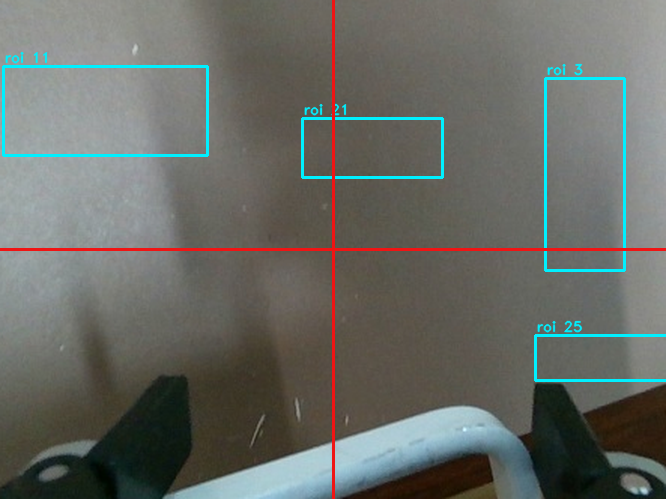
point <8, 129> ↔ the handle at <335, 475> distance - 20cm
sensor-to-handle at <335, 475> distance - 13cm
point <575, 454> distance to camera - 12cm
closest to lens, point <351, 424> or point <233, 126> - Point <233, 126>
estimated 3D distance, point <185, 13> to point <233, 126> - 5cm
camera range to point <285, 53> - 26cm
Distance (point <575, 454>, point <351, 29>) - 20cm
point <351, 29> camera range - 26cm
